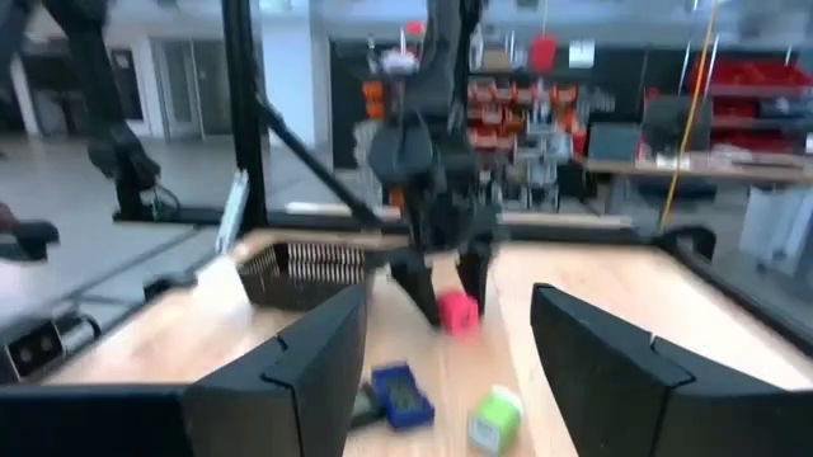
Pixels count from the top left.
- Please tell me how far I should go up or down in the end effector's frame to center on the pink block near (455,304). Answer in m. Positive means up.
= -0.176
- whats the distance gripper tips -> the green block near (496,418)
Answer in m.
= 0.225
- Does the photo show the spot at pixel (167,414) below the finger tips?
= yes
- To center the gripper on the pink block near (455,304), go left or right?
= right
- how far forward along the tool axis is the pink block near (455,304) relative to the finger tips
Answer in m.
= 0.295
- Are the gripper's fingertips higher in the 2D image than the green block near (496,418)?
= yes
